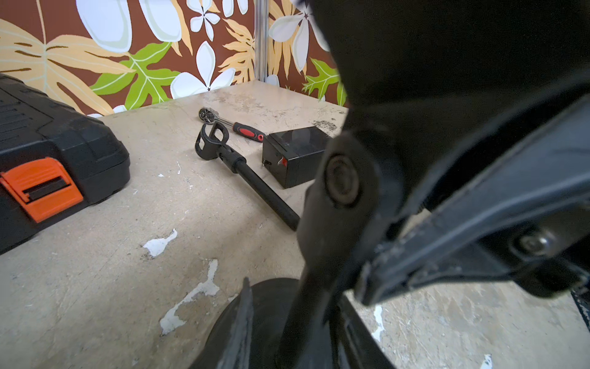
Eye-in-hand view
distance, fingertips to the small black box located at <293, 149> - 0.21 m
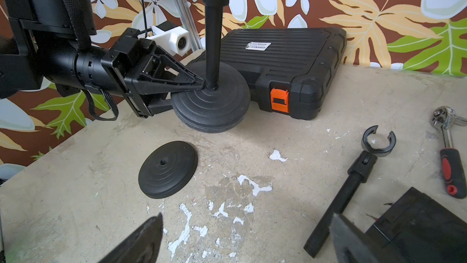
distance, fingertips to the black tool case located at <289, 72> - 0.30 m
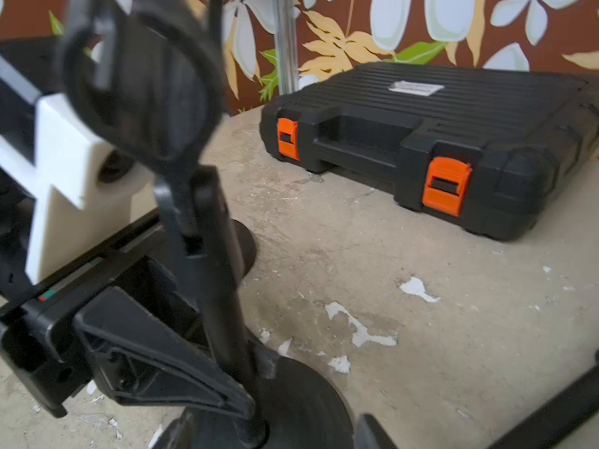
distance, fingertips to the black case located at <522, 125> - 0.35 m
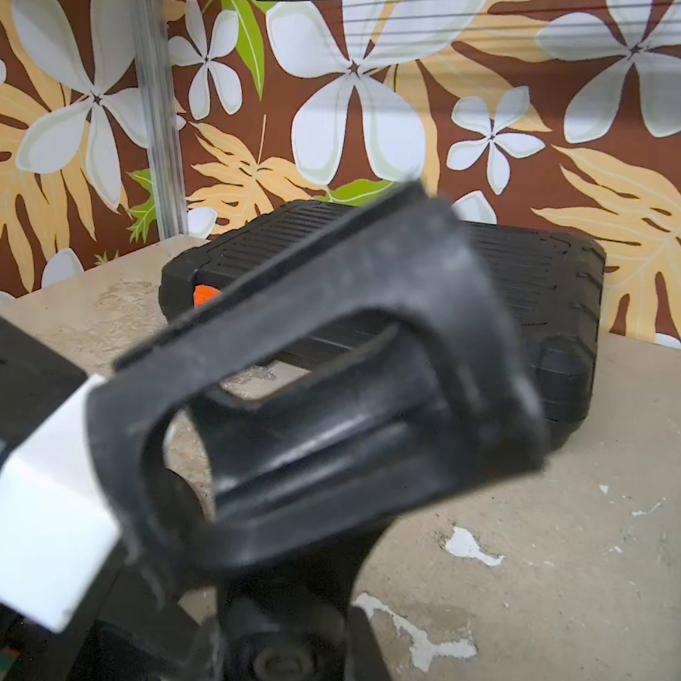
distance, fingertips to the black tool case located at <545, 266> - 0.42 m
